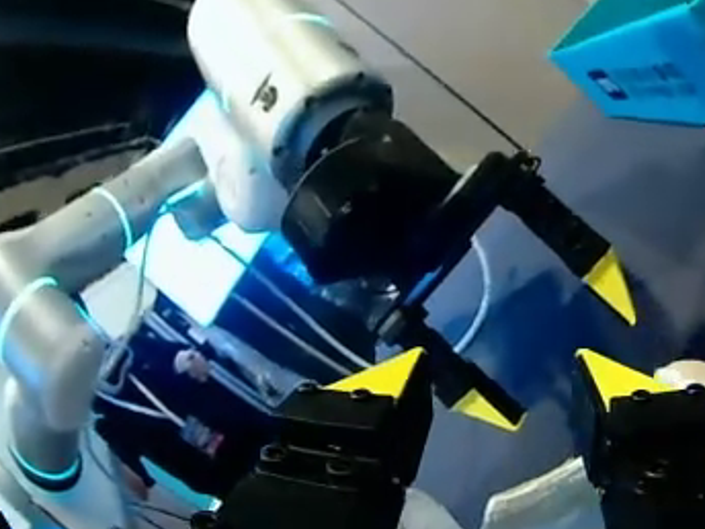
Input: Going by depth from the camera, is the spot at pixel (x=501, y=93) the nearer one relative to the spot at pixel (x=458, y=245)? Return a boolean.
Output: False
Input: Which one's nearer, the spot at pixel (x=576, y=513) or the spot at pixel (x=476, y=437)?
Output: The spot at pixel (x=576, y=513)
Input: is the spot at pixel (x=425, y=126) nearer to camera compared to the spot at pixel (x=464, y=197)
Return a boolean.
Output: False
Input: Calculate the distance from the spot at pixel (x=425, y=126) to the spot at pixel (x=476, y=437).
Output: 64.1 inches
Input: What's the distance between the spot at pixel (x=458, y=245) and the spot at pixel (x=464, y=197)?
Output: 1.2 inches
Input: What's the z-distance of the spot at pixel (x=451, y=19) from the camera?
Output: 60.3 inches
